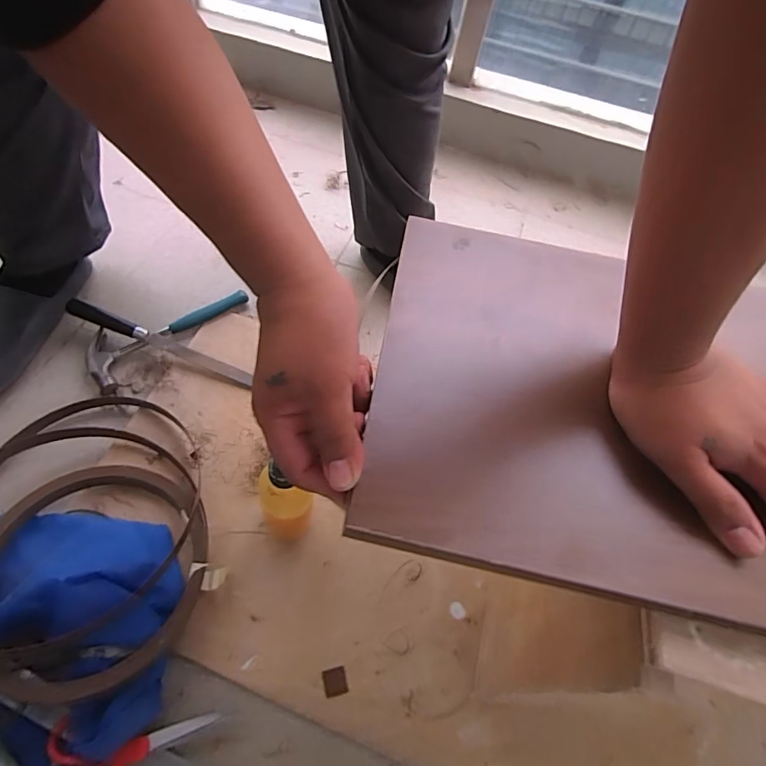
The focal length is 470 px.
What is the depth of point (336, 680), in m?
0.488
